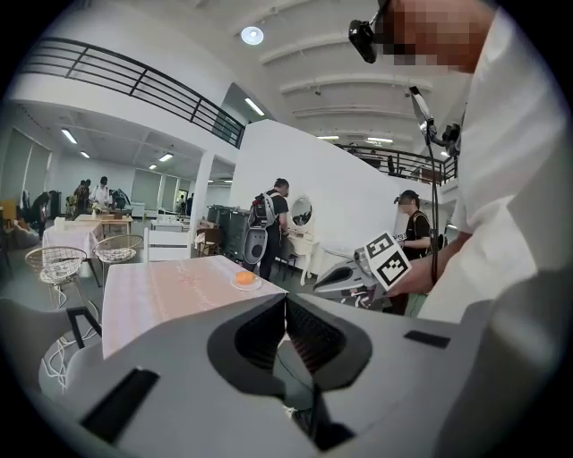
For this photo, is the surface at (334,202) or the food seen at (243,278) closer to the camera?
The food seen at (243,278) is in front.
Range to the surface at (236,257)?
Looks like 2.45 m.
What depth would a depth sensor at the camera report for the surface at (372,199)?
It's 2.14 m away.
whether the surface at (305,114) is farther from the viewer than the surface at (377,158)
Yes
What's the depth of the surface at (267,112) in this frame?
The depth is 4.26 m.
